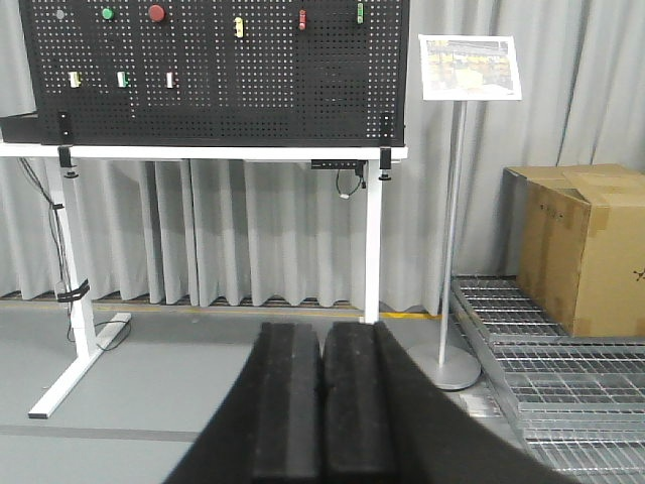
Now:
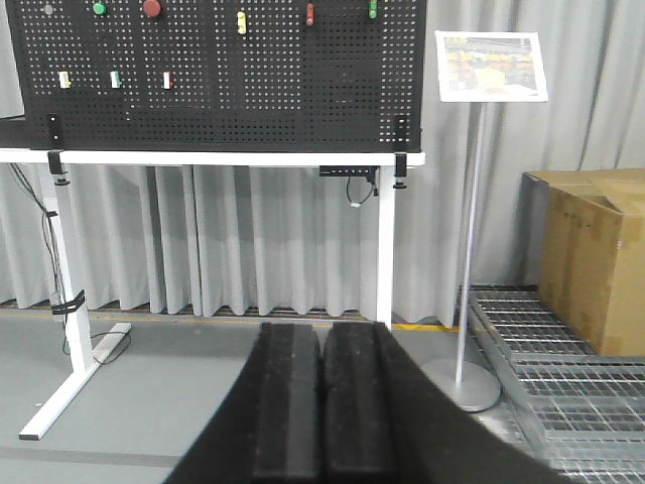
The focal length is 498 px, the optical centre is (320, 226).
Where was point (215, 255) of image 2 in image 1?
[211, 247]
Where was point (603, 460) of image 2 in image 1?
[571, 430]
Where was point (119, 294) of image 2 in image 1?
[120, 286]
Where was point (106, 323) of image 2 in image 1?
[107, 313]
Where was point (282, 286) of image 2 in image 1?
[276, 278]
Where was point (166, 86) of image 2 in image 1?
[169, 85]
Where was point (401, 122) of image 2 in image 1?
[386, 119]
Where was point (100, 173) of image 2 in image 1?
[102, 170]
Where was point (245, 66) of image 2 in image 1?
[242, 67]
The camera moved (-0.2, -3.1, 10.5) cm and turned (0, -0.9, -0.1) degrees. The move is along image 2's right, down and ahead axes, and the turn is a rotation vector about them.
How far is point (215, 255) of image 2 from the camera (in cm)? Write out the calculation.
In image 1: (211, 247)
Lens distortion: small
Corrected for the turn = (211, 247) rotated by (0, 0.9, 0.1) degrees = (219, 247)
Disparity in y = 247 - 255 = -8 px, too small to triangulate
Depth ≈ 211.9 cm
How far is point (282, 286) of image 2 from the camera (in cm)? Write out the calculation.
In image 1: (276, 278)
Lens distortion: small
Corrected for the turn = (276, 278) rotated by (0, 0.9, 0.1) degrees = (284, 278)
Disparity in y = 278 - 286 = -8 px, too small to triangulate
Depth ≈ 218.0 cm
